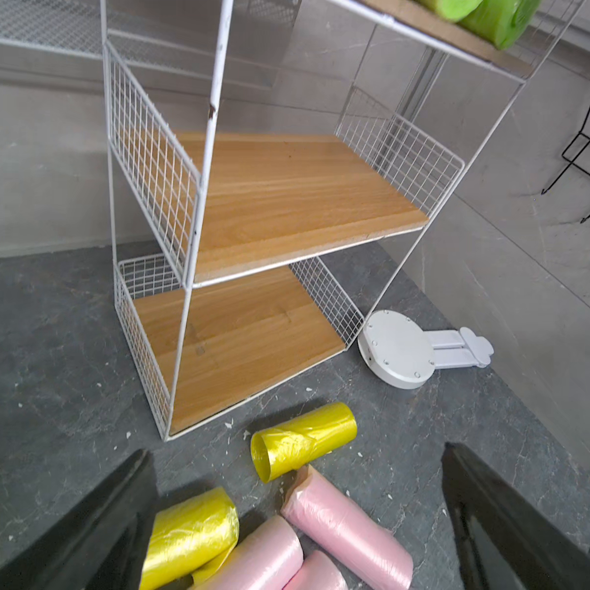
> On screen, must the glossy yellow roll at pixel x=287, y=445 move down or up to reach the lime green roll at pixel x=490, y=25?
Up.
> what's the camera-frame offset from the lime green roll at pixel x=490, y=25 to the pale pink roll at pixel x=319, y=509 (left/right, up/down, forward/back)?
12.3 centimeters left, 40.3 centimeters down and 9.8 centimeters forward.
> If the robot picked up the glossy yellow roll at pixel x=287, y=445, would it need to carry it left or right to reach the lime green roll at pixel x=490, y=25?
Right.
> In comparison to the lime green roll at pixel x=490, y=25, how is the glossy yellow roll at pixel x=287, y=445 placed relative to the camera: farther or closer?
Farther.
